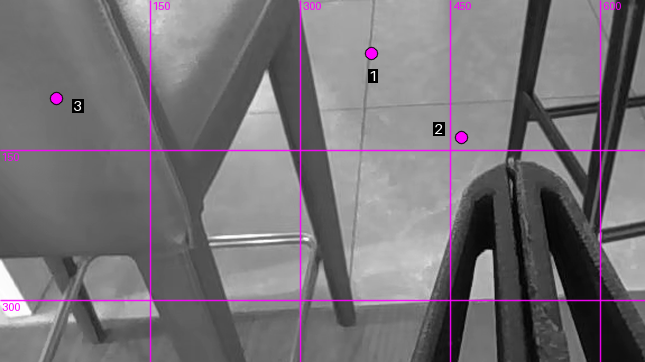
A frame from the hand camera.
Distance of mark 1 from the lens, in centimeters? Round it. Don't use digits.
one hundred eighty-five centimetres
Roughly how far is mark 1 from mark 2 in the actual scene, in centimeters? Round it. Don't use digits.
forty-five centimetres
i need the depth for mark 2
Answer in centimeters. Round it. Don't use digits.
one hundred fifty-one centimetres
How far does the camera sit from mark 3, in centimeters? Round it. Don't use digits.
forty-three centimetres
